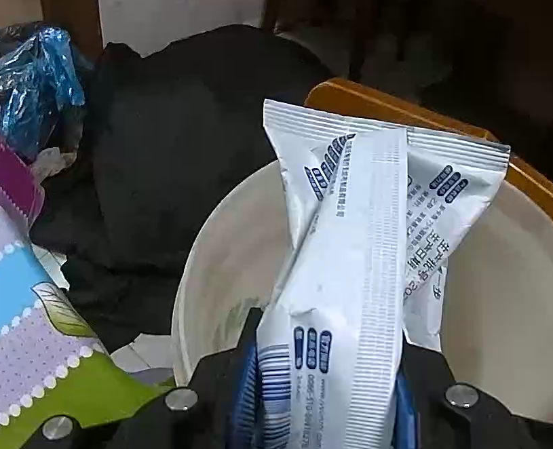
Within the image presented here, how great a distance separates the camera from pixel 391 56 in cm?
145.9

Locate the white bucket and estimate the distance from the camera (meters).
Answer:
[515, 315], 0.267 meters

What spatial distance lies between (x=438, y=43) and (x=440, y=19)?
0.10 meters

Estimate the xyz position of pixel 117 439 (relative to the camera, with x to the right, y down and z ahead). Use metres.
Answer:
(-0.033, 0.043, 0.071)

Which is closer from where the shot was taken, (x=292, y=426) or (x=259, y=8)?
(x=292, y=426)

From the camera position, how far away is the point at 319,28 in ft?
5.11

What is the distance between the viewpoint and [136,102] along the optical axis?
844 millimetres

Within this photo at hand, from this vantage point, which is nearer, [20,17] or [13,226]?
[13,226]

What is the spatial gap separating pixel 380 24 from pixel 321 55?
31.4 cm

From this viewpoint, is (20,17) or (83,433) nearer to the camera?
(83,433)

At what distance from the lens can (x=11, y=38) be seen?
2.784 feet

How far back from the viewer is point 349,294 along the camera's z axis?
98 mm

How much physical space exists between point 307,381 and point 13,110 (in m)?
0.86

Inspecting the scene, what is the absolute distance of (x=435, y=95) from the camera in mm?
1007

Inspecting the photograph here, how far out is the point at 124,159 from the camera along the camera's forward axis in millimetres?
790

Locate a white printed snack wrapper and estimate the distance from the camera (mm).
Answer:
(359,261), 101 mm

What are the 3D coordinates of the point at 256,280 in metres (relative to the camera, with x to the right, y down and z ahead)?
(-0.015, 0.042, 0.308)

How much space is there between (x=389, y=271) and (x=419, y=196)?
0.04 meters

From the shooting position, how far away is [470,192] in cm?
12.2
